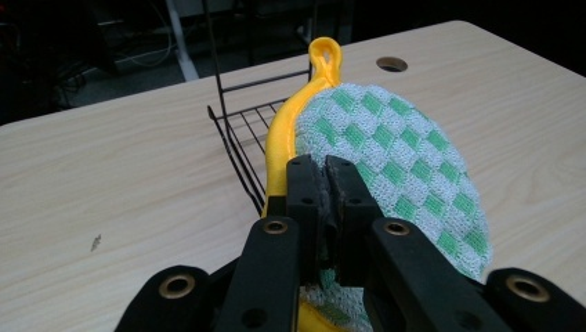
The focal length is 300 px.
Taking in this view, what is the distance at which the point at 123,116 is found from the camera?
0.376 meters

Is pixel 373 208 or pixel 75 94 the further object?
pixel 75 94

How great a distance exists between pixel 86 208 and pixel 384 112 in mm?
285

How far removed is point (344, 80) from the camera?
1.437 feet

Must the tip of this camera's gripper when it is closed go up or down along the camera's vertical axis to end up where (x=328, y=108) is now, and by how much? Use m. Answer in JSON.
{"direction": "up", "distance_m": 0.036}

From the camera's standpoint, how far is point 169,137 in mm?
352

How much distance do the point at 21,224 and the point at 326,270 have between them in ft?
1.037

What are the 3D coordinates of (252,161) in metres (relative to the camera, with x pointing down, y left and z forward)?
(-0.006, 0.045, 0.329)

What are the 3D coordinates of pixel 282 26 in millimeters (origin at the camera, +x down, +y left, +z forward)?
(-910, 69, 1956)

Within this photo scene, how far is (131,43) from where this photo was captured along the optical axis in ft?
5.400

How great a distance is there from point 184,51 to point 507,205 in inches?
61.28

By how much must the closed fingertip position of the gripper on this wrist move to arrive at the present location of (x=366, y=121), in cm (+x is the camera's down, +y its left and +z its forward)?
(-3.0, -2.7, 3.6)

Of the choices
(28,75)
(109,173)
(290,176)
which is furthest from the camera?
(28,75)

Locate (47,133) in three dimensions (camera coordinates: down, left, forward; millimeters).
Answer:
(-39, 291, 353)

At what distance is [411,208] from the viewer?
0.125m

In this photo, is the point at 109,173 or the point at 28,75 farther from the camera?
the point at 28,75

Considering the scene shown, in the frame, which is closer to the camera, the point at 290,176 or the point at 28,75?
the point at 290,176

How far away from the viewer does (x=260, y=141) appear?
350 mm

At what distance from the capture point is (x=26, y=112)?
117.0cm

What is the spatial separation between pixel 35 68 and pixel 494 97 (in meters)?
1.763

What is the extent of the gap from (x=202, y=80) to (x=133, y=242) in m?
0.256

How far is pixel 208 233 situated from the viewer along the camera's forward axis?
0.887 ft

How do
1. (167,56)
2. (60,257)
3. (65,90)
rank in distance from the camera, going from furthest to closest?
(167,56)
(65,90)
(60,257)

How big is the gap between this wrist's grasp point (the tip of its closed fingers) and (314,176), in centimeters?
1.5

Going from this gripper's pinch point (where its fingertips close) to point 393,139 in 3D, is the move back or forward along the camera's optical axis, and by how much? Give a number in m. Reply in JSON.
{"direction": "forward", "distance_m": 0.034}

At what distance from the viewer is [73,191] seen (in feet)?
0.975

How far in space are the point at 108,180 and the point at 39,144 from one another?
111 mm
